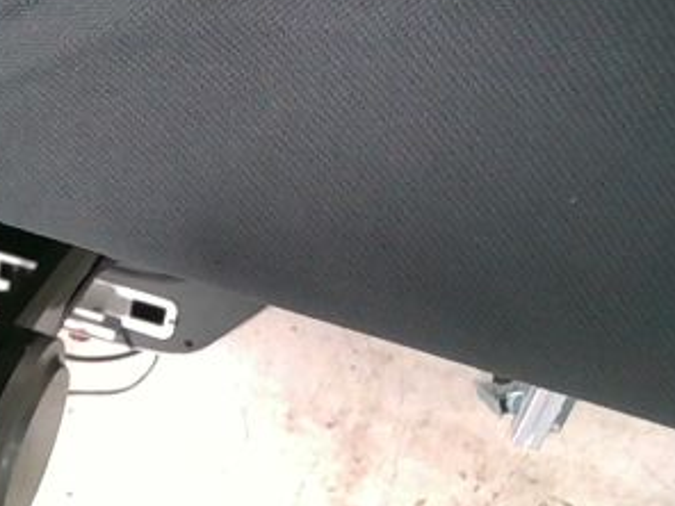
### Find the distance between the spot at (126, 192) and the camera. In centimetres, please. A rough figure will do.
about 14 centimetres

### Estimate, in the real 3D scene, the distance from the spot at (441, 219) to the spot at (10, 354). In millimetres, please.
about 371 millimetres

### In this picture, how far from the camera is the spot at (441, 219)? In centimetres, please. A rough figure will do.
about 14 centimetres

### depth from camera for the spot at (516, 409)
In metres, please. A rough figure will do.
about 1.31 metres

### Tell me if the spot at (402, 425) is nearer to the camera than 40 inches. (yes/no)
no

